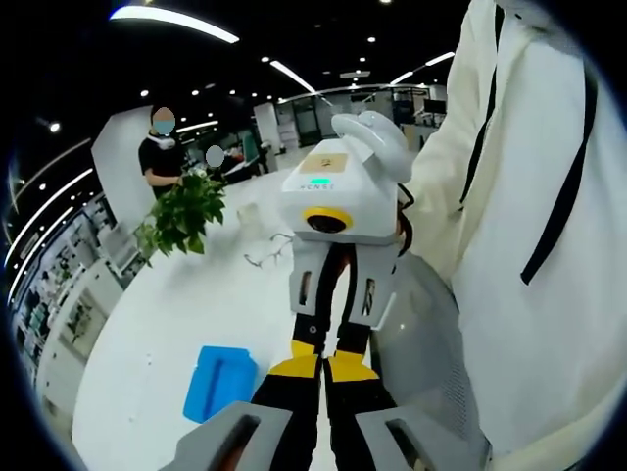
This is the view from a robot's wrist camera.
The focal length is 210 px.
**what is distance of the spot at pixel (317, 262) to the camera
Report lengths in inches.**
6.2 in

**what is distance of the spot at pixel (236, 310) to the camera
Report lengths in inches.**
19.2 in

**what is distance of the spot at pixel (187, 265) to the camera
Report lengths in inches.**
28.2 in

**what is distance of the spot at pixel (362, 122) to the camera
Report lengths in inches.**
3.6 in

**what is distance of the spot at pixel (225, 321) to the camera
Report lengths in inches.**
18.3 in

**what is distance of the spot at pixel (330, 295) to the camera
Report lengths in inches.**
6.3 in

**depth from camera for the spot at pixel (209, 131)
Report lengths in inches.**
160.1 in

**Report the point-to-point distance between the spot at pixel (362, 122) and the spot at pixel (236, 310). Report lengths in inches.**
20.3 in

